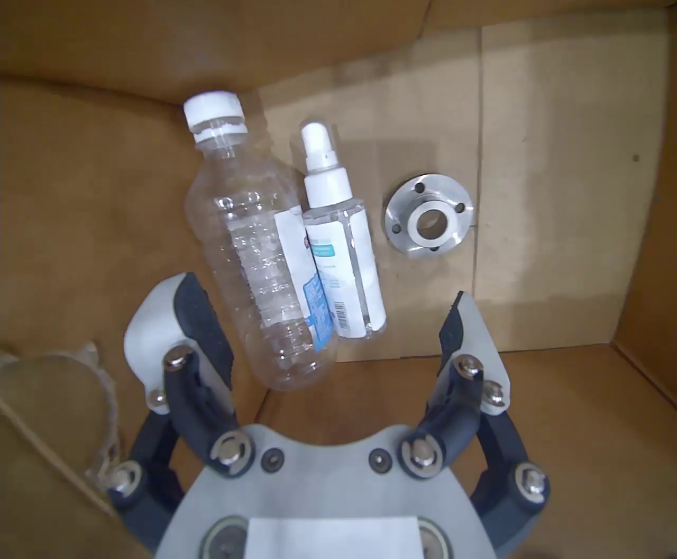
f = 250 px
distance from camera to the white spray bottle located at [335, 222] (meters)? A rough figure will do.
0.16 m
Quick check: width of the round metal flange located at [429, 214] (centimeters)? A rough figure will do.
6 cm
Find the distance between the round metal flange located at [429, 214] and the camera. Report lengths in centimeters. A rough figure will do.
18 cm
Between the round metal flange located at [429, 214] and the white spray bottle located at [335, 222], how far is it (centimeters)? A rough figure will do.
8 cm
